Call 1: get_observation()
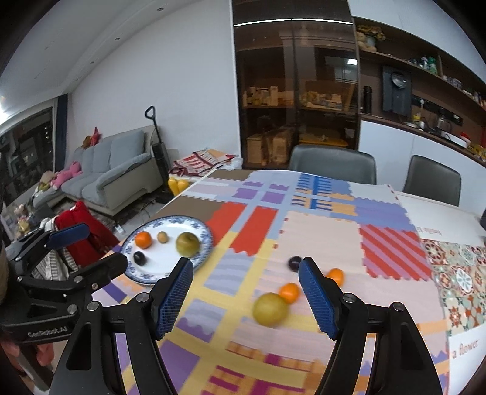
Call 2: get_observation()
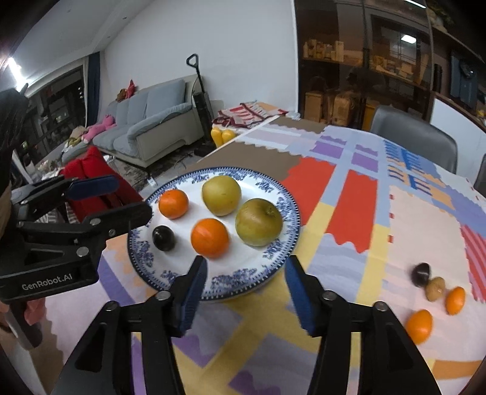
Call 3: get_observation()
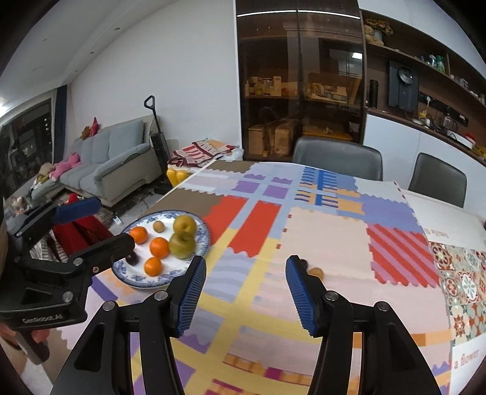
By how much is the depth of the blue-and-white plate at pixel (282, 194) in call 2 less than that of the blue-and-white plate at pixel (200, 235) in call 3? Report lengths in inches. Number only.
4.4

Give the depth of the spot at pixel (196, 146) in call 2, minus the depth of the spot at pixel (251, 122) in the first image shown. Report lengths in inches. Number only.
31.6

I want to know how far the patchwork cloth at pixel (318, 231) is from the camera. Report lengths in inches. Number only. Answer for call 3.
14.5

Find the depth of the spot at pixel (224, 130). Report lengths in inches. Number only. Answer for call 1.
64.8

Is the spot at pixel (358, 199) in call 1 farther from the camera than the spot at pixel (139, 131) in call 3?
No

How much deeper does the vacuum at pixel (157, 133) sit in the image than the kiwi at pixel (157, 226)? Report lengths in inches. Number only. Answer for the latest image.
50.7

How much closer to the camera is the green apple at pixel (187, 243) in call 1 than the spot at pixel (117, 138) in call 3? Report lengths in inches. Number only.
61.3

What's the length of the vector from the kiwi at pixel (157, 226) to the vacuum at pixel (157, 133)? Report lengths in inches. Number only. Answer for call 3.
66.2

